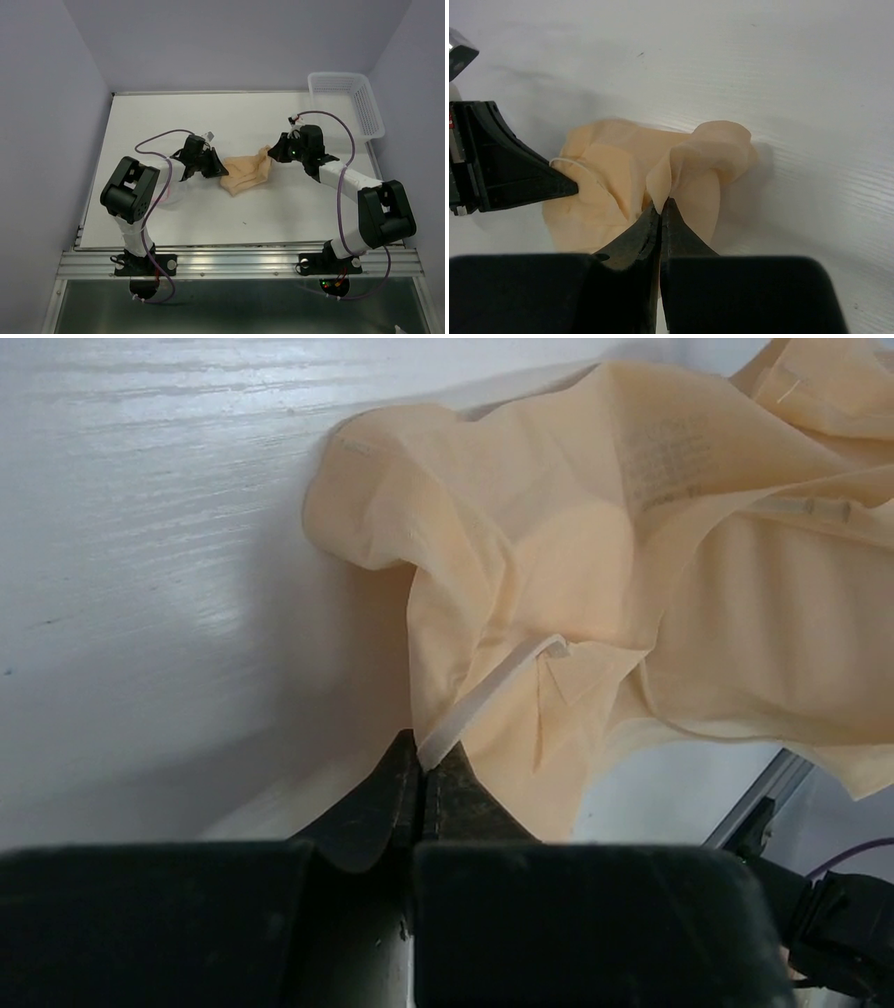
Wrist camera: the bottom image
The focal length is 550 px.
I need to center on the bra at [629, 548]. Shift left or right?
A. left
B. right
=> B.
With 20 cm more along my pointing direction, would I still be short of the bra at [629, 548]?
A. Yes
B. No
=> B.
